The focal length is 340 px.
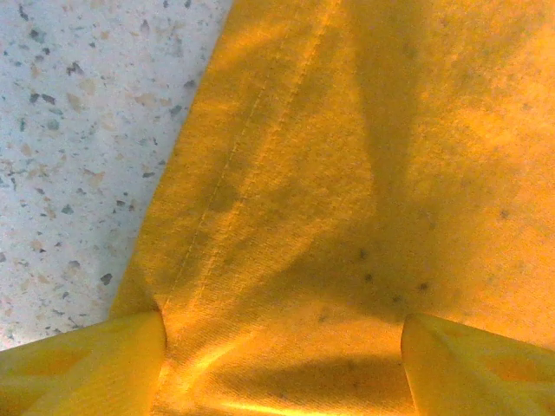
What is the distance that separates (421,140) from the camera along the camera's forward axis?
0.085 m

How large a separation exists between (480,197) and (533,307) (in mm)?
39

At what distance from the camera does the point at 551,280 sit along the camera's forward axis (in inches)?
3.81

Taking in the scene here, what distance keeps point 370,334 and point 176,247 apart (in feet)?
0.200

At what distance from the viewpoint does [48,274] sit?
3.49 inches

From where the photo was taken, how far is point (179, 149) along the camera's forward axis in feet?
0.268

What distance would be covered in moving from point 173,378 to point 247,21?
0.097 m

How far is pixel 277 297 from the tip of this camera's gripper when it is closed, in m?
0.010

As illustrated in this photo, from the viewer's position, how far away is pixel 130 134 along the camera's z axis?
8.0 cm

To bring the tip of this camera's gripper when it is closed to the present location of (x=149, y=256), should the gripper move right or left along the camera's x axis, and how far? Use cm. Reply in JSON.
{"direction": "left", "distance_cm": 3.5}

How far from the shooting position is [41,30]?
0.239ft

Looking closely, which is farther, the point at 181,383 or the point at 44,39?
the point at 181,383

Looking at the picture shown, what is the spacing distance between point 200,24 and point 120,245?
0.058 metres

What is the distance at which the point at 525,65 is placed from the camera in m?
0.081

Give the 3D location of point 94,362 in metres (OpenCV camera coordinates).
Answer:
(-0.036, 0.030, 0.065)

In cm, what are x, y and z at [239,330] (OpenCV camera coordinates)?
(-1.1, 3.4, 9.4)

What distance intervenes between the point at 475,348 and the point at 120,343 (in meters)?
0.075

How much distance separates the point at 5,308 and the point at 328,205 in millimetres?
91

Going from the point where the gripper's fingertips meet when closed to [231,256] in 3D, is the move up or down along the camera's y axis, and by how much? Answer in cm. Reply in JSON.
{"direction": "up", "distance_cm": 2.1}

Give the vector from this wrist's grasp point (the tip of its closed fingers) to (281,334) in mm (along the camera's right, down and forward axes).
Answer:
(0, 2, 3)

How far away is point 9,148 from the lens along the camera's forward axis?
0.079m

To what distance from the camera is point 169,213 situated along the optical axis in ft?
0.281

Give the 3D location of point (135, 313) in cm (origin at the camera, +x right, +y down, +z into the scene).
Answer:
(-3.9, 2.9, 9.2)
